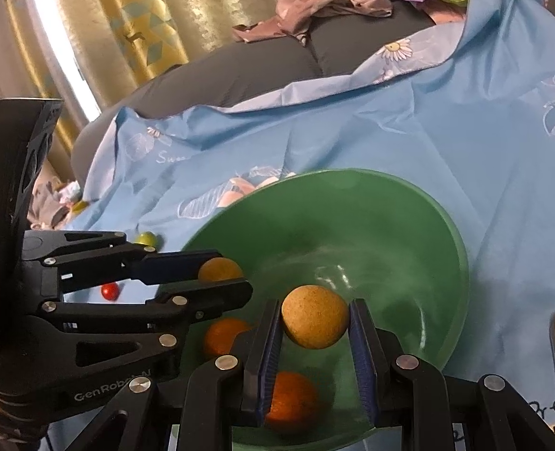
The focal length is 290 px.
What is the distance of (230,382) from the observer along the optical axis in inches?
2.88

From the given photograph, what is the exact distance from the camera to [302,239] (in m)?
0.262

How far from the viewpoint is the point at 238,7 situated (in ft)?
2.763

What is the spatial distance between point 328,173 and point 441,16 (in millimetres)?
537

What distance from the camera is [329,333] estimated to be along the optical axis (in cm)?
10.2

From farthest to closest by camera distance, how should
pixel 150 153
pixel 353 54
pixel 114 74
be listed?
pixel 114 74
pixel 150 153
pixel 353 54

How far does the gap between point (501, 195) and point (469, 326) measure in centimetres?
15.7

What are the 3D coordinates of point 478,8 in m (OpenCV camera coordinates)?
(0.336, -0.394, 0.318)

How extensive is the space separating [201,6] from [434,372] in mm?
1165

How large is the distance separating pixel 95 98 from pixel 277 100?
89.7 cm

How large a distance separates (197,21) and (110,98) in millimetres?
462

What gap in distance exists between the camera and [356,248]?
0.241 meters

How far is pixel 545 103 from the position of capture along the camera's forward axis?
29.3 cm

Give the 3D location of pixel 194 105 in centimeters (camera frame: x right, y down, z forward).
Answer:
(-18.5, -25.7, 58.2)

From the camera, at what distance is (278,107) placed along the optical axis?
0.578m

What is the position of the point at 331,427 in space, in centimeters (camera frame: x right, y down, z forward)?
(2.9, 12.3, 14.5)

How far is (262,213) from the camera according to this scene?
0.255 meters

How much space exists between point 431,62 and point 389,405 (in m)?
0.557

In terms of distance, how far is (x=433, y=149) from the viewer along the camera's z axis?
0.335 m

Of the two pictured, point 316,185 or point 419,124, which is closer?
point 316,185

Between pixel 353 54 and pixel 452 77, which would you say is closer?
pixel 452 77

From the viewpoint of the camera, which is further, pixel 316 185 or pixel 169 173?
pixel 169 173

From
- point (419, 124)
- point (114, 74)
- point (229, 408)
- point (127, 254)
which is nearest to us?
point (229, 408)
